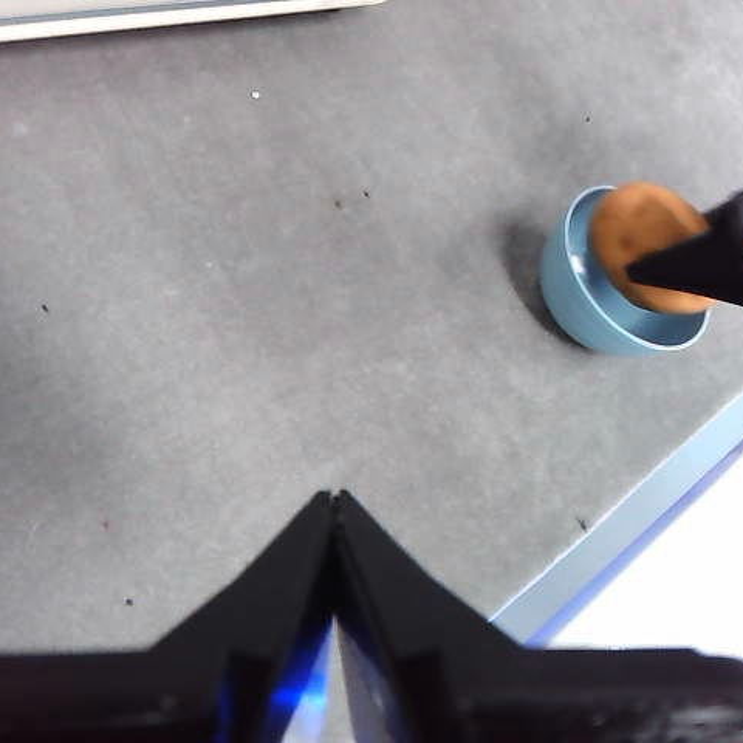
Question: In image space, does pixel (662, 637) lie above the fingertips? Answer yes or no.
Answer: no

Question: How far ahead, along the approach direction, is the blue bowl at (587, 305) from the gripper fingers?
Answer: about 31.3 cm

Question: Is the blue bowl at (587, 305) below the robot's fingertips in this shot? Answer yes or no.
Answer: no

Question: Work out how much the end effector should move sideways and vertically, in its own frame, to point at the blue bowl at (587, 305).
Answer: 15.5 cm to the right, 4.1 cm down

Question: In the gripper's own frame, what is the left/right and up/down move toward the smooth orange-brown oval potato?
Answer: 18.6 cm to the right, 1.0 cm up

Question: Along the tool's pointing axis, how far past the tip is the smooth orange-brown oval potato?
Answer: about 32.8 cm

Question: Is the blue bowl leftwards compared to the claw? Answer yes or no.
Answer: no

